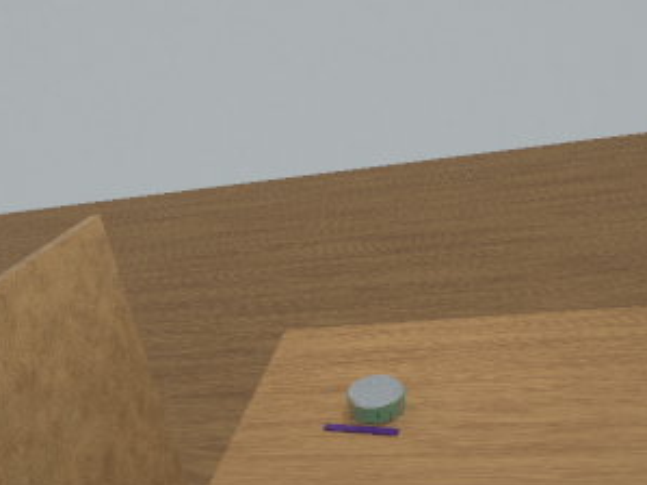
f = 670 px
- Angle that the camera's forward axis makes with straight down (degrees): 71°
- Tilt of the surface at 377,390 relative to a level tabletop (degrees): 1°
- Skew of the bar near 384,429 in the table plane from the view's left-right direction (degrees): 20°
